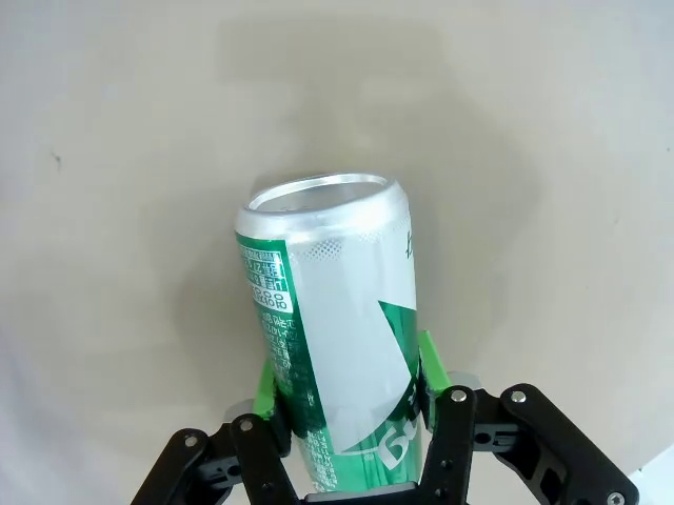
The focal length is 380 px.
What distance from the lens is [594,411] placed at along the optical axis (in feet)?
0.70

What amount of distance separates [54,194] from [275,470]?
0.413 feet

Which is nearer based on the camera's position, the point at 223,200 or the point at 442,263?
the point at 223,200

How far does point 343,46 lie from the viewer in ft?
0.37

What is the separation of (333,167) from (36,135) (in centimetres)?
11.6

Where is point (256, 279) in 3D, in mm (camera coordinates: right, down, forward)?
(-22, 6, 102)

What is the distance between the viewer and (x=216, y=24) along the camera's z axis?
105 mm

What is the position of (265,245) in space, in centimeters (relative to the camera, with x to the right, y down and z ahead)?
(-1.8, -0.3, 9.5)

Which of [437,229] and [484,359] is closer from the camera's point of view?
[437,229]

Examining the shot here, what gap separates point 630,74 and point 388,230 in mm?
149

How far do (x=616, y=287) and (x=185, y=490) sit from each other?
0.22 m

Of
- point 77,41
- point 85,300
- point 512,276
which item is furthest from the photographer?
point 512,276

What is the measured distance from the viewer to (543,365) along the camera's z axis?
18.3cm

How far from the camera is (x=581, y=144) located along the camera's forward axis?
5.39 inches

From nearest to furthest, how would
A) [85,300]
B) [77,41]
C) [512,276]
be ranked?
[77,41] < [85,300] < [512,276]

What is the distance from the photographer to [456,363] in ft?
0.56

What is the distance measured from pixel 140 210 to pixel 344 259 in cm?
8.1

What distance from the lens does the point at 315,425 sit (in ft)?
0.37

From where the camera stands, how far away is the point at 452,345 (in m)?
0.17

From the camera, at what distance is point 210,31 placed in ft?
0.35

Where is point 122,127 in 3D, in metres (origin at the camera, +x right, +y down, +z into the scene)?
(-0.075, -0.046, 0.113)

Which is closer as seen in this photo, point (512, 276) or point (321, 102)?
point (321, 102)
